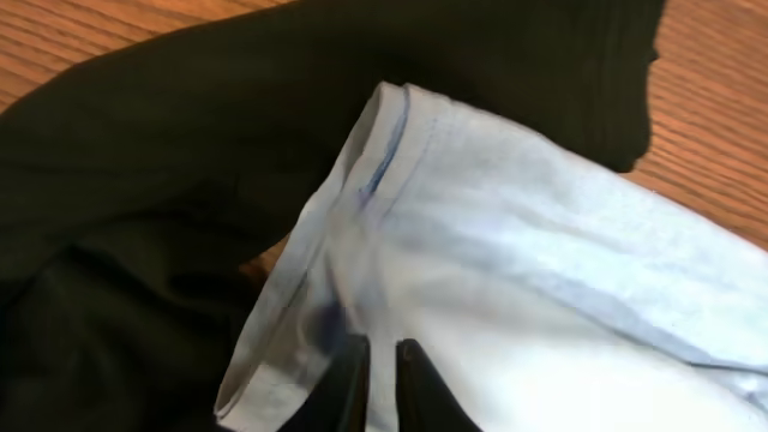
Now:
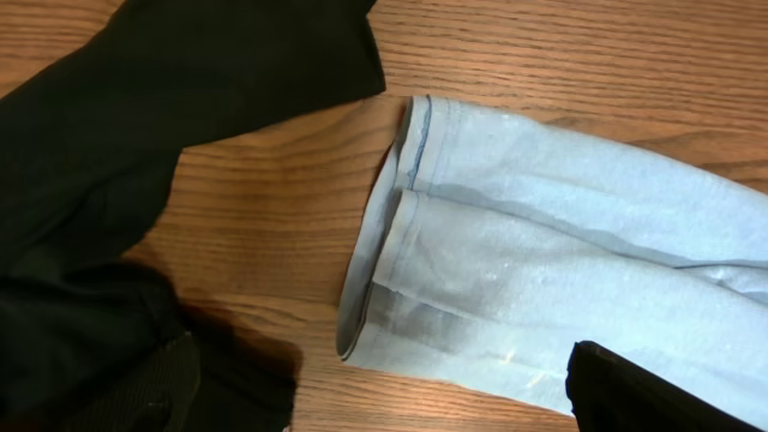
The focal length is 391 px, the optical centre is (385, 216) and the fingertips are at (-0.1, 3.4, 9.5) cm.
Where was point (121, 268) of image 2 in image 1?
[226, 282]
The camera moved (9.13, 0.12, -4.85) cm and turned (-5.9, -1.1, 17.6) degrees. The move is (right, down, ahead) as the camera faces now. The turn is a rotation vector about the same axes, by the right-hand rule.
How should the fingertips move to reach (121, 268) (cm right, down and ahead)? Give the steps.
In image 1: (226, 282)
Lens distortion: small
Without the rotation = (226, 282) rotated by (5.9, 1.1, -17.6) degrees = (258, 284)
Disparity in x = 258 - 121 = 137 px
Pixels from centre = 258 - 385 = -127 px
Depth = (focal length * move right - pixels from centre * move ahead) / disparity = (391 * 9.13 - (-127) * (-4.85)) / 137 = (3569.83 - 615.95) / 137 = 2953.88 / 137 = 21.6 cm
Right of the camera ≈ -14.8 cm
Down from the camera ≈ 2.9 cm
Offset = (right, down, depth) - fingertips = (-14.8, 2.9, 21.6) - (-0.1, 3.4, 9.5) = (-14.7, -0.5, 12.1) cm
Between the fingers? no
